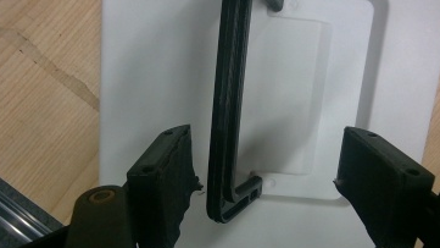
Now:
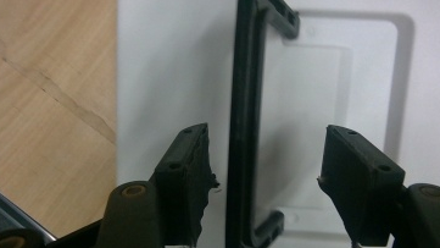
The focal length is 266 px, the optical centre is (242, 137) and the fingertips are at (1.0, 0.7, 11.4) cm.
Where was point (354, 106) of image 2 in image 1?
[330, 80]
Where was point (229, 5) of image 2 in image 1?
out of view
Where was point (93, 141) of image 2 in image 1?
[74, 106]
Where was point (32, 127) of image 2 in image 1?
[8, 89]
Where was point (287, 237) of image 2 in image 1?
[264, 200]
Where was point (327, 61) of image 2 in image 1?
[308, 34]
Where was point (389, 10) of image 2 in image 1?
out of view
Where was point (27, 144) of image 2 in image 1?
[2, 107]
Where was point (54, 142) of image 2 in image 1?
[32, 105]
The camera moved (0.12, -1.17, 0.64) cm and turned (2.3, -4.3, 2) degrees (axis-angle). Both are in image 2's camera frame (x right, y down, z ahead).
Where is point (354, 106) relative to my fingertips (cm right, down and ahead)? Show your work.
Same point in image 1: (330, 80)
Lens distortion: small
Without the rotation = (330, 80) rotated by (-2.3, 4.3, -2) degrees = (350, 86)
Parallax in y = 86 - 106 = -20 px
Pixels from centre = 86 - 137 = -51 px
Depth = (focal length * move down - pixels from centre * move ahead) / parallax = (266 * (-1.17) - (-51) * 0.64) / (-20) = (-311.22 - (-32.64)) / (-20) = -278.58 / (-20) = 13.9 cm
Right of the camera = (x - centre x) * depth / focal length = (354 - 242) * 13.9 / 266 = 5.9 cm
Down from the camera = (y - centre y) * depth / focal length = (106 - 137) * 13.9 / 266 = -1.6 cm
From the fingertips = (right, down, depth) - fingertips = (5.9, -1.6, 13.9) - (1.0, 0.7, 11.4) = (4.9, -2.3, 2.5) cm
Between the fingers? no
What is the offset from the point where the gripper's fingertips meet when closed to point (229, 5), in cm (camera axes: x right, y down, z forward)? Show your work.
Same point in image 1: out of view, so can't triangulate
Depth ~ 14.0 cm
Right of the camera = (x - centre x) * depth / focal length = (229 - 242) * 14.0 / 266 = -0.7 cm
Down from the camera = (y - centre y) * depth / focal length = (5 - 137) * 14.0 / 266 = -6.9 cm
From the fingertips = (right, down, depth) - fingertips = (-0.7, -6.9, 14.0) - (1.0, 0.7, 11.4) = (-1.7, -7.6, 2.6) cm
Between the fingers? no
